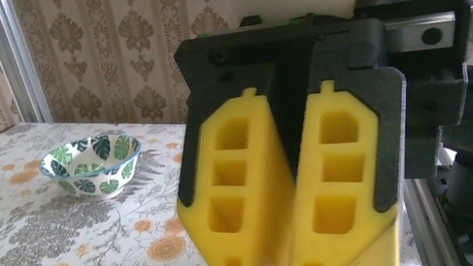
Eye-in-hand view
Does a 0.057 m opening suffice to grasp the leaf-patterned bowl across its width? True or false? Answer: false
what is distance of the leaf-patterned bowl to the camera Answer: 0.529 m
